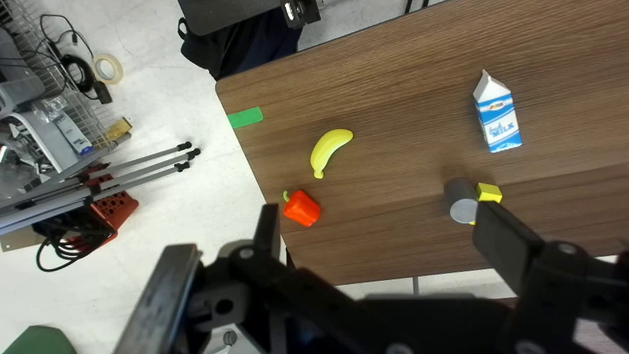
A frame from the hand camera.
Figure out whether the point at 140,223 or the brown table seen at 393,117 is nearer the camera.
When the brown table seen at 393,117 and the point at 140,223 are compared by distance to the camera, the closer is the brown table seen at 393,117.
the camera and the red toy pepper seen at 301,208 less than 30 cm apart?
no
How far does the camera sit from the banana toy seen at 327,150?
Seen from the camera, the banana toy seen at 327,150 lies at a depth of 56.5 cm.
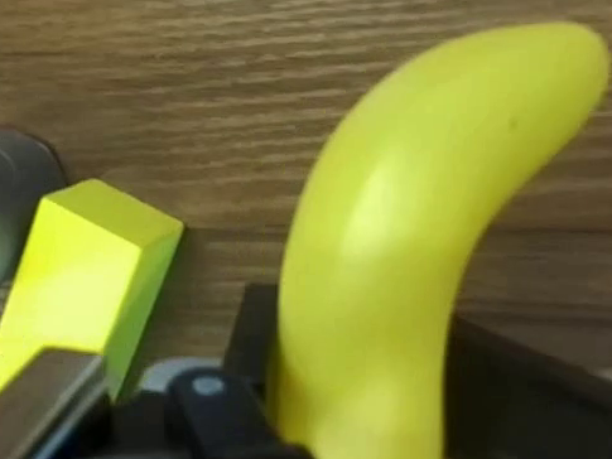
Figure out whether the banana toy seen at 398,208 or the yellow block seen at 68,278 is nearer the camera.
When the yellow block seen at 68,278 and the banana toy seen at 398,208 are compared by distance to the camera, the closer is the banana toy.
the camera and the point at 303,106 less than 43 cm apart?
yes
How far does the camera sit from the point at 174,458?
Seen from the camera, the point at 174,458 lies at a depth of 11.2 cm.
